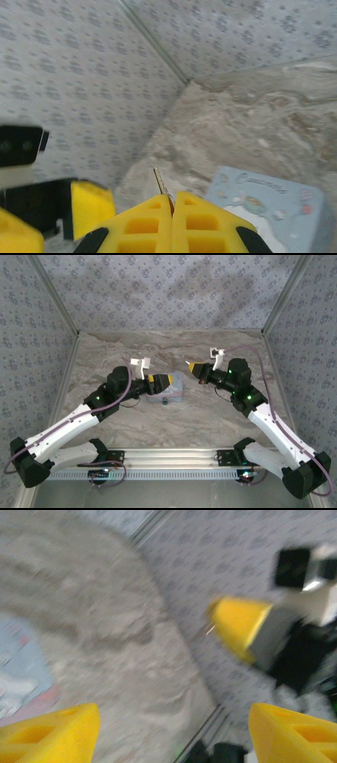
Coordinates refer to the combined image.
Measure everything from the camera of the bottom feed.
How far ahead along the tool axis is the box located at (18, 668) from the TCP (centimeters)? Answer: 14.2 cm
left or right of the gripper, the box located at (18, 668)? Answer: left
